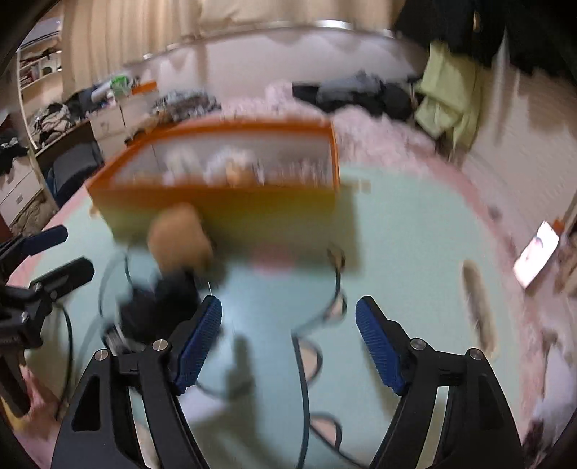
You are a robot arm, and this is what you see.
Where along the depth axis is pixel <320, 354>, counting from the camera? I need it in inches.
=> 5.0 inches.
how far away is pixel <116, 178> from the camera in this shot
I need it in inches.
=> 7.5 inches.
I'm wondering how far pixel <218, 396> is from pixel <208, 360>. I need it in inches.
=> 0.9 inches.
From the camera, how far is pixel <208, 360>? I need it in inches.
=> 4.5 inches.
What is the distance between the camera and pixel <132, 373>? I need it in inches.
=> 2.1 inches.
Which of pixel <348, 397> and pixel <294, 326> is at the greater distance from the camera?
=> Pixel <294, 326>.
